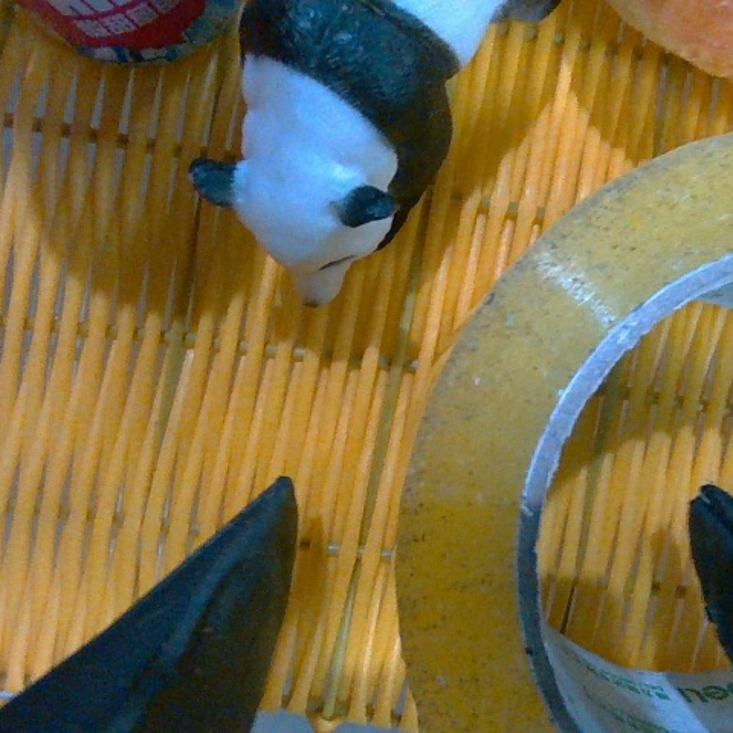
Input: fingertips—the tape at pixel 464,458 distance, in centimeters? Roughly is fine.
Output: Straight-line range from the fingertips to the tape at pixel 464,458: 3 centimeters.
